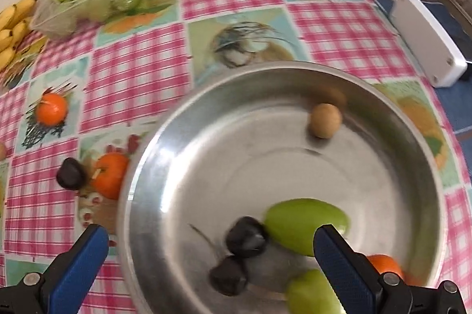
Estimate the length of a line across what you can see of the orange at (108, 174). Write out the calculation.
True span ≈ 3.5 cm
Edge pixels: (102, 195), (115, 151)
Apparent span = √((115 − 102)² + (195 − 151)²) = 46 px
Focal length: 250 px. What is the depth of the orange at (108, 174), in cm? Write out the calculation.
Depth = focal length × true span ÷ apparent span = 250 × 3.5 ÷ 46 = 19.0 cm
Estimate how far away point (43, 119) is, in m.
0.225
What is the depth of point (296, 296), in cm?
12.3
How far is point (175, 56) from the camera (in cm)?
24.2
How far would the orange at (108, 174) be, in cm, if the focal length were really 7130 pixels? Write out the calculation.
Depth = focal length × true span ÷ apparent span = 7130 × 3.5 ÷ 46 = 542.5 cm
